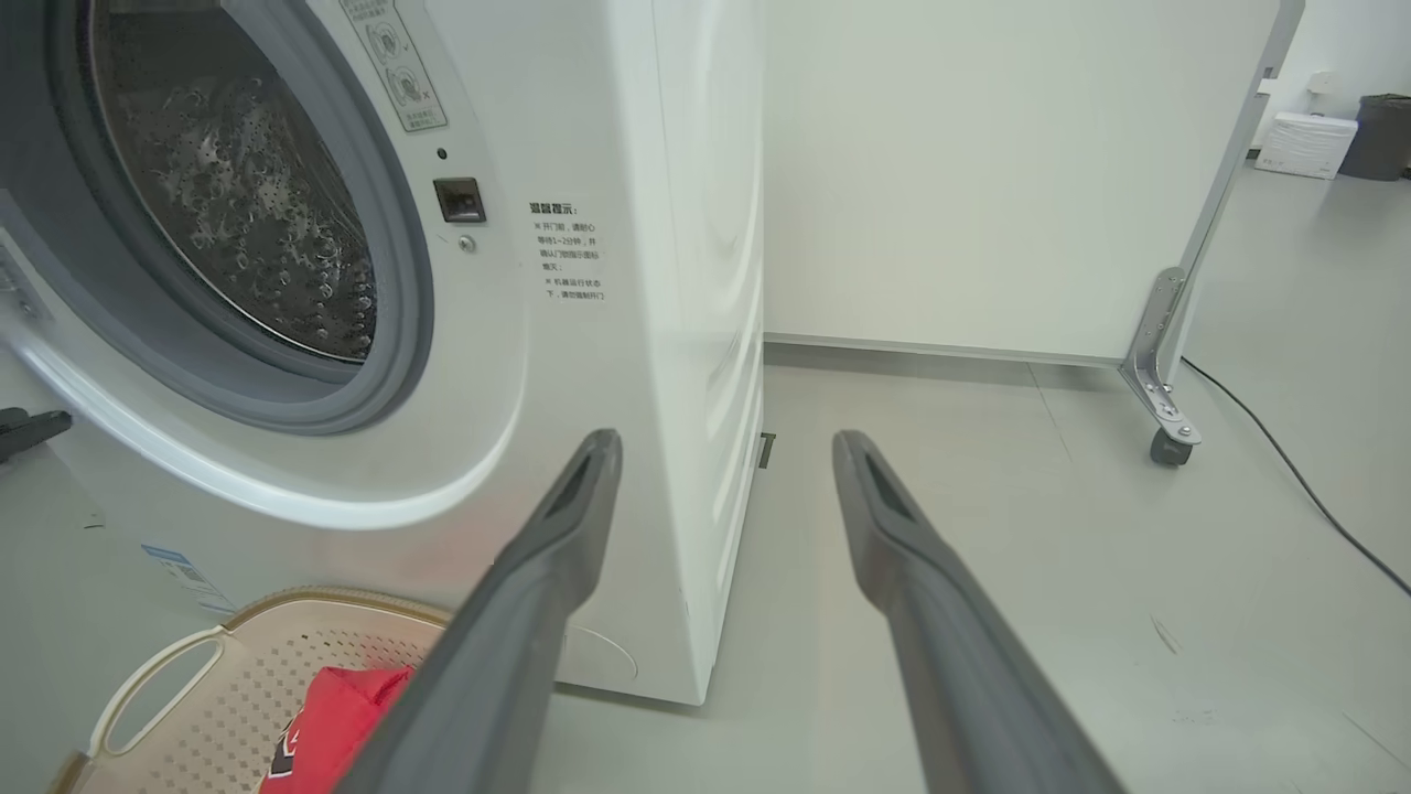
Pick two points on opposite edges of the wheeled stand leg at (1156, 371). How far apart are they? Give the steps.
True size: about 24.2 cm
Edges: (1150, 297), (1165, 465)
Apparent size = sqrt((1165 - 1150)^2 + (465 - 297)^2) = 169 px
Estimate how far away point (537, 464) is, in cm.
32.1
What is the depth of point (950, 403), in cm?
87.4
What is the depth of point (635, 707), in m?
0.503
